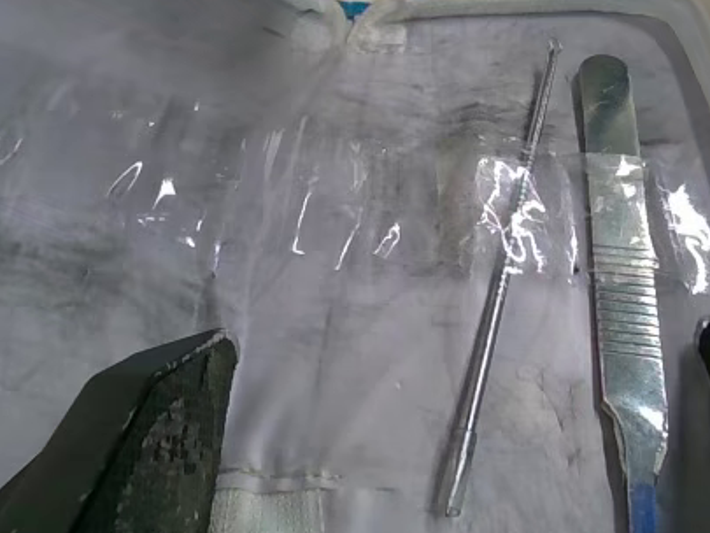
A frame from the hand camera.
Need depth of the thin probe at column 495, row 316 from the camera.
A. 5.2 centimetres B. 21.2 centimetres C. 10.5 centimetres
C
In terms of depth, which comes first from the camera: point column 269, row 277 or point column 225, row 493?
A. point column 225, row 493 B. point column 269, row 277
A
Does point column 342, row 304 lie farther from the camera than point column 391, row 521?
A. Yes B. No
A
Does the gap between the lens and point column 468, row 342 exceed 6.4 centimetres?
A. No B. Yes
B
Depth estimate for point column 532, row 425, please.
A. 9.4 centimetres B. 18.3 centimetres C. 4.9 centimetres
A
I need to know if point column 81, row 339 is closer than 8 centimetres to the camera.
A. No B. Yes
A
